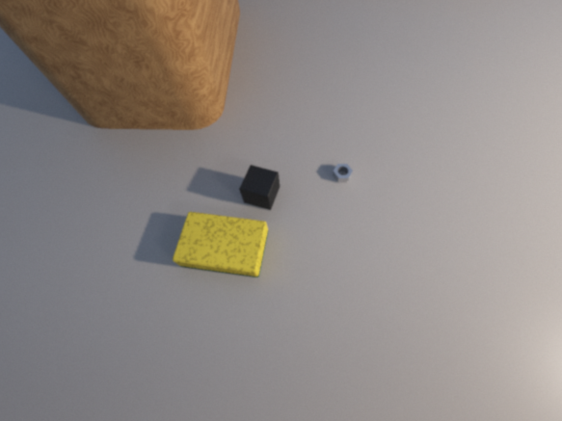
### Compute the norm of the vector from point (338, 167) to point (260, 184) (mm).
125

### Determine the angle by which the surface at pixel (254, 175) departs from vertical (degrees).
90

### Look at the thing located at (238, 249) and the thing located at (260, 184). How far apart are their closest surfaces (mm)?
29

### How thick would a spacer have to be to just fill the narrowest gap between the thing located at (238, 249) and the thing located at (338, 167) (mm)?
129

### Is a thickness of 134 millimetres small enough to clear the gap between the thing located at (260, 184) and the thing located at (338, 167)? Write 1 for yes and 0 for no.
0

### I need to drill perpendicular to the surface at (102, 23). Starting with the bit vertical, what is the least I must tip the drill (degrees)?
90

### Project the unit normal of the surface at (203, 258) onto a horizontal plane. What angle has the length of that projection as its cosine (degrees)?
88

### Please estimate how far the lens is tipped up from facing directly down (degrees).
26

